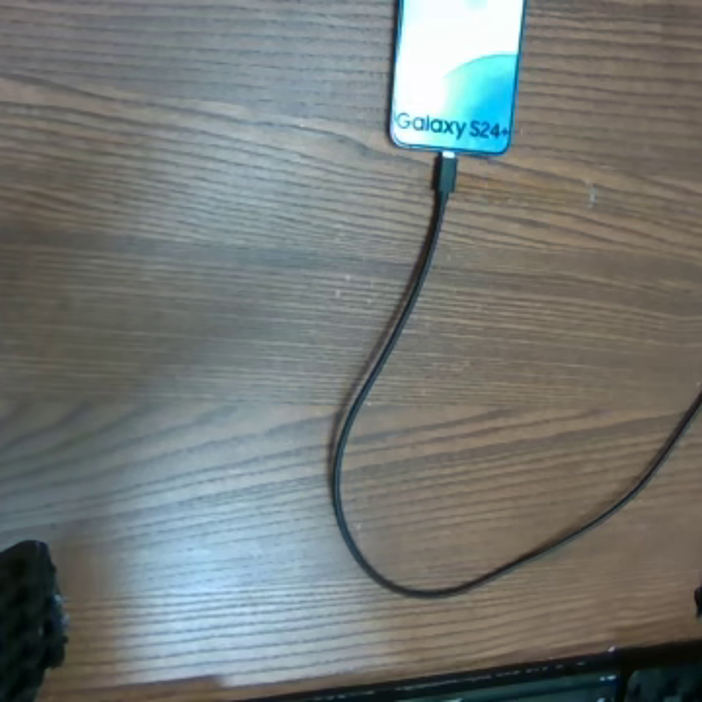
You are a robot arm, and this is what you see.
on the wrist cam picture how far up or down is the phone from where the fingers aim
Measure in mm. Answer in JSON. Positive means up. Answer: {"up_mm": 76}
The phone sideways from the fingers: how far in mm? Answer in JSON. Use signs: + is right. Answer: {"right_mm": 54}
How far does the TCP still need to travel forward to reach the level of the phone in mm? Answer in JSON. Answer: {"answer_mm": 323}
